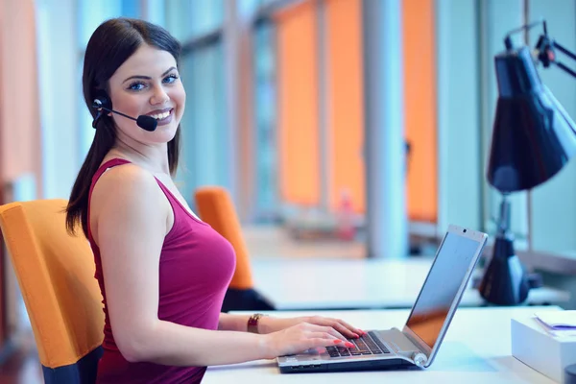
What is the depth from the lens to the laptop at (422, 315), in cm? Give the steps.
Opposite edges: (294, 372), (480, 232)
Real span across the line of sight ≈ 39.4 cm
Span in the image = √((480 - 294)² + (372 - 232)²) = 233 px
Focal length ≈ 1270 px
Distance from the camera = focal length · real span / span in the image = 1270 · 39.4 / 233 = 214.8 cm
